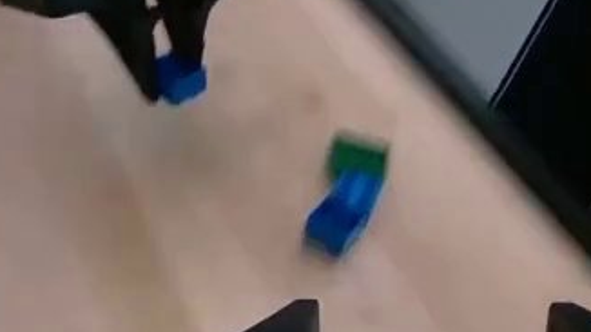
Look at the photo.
Input: distance from the surface at (474, 118) to the surface at (368, 247) in cm?
Output: 18.7
Input: Tell me how far into the scene the surface at (57, 244) sits, measured from the camera. In cm, please.
Output: 38.9
Input: distance camera the surface at (361, 98)
In cm, please.
Output: 54.4
